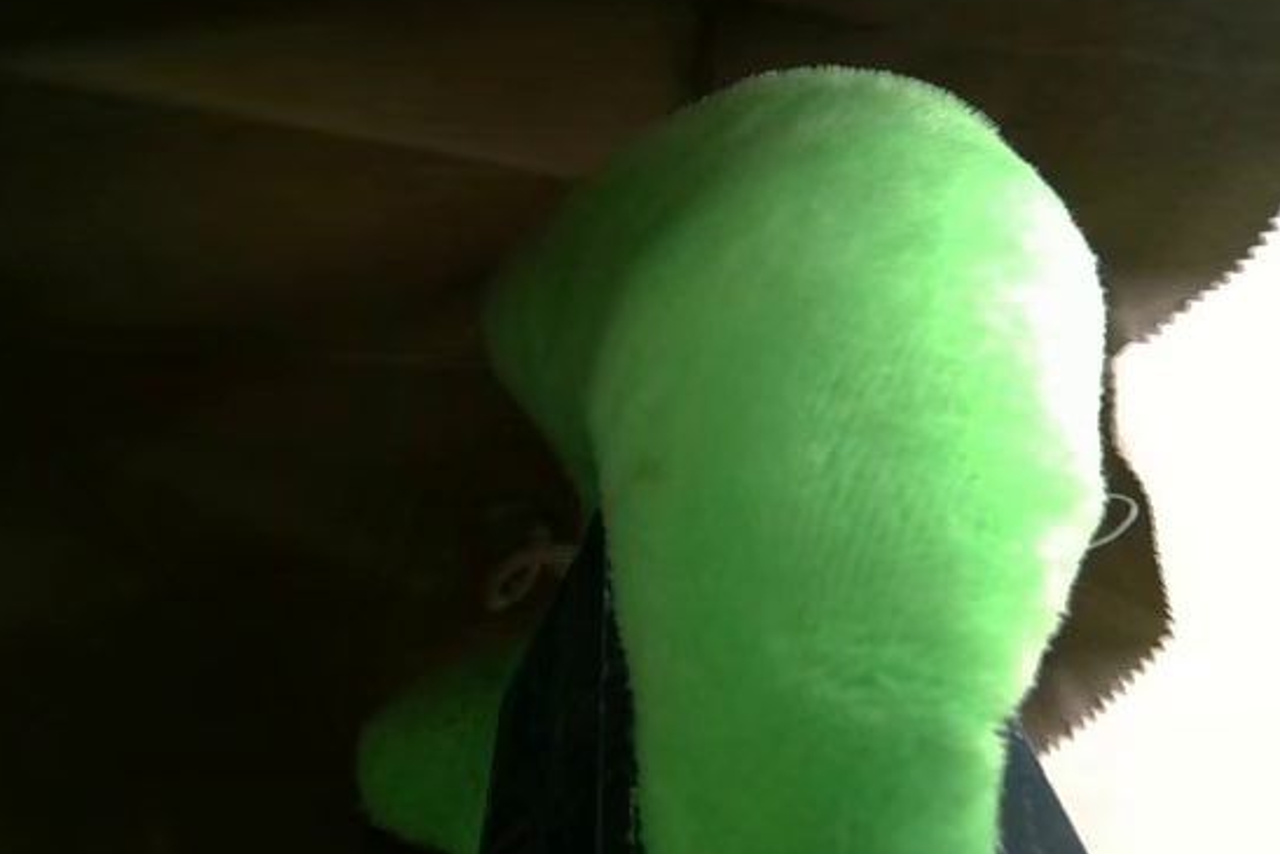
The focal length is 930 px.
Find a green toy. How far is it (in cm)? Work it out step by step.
Position in the image: (834, 534)
Edge pixels: (613, 581), (1104, 441)
Apparent span = sqrt((1104 - 613)^2 + (581 - 441)^2) = 511 px
Actual span ≈ 3.5 cm
Depth = focal length * actual span / apparent span = 930 * 3.5 / 511 = 6.4 cm
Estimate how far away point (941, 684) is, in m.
0.057
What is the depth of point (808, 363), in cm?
6.2
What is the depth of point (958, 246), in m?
0.063
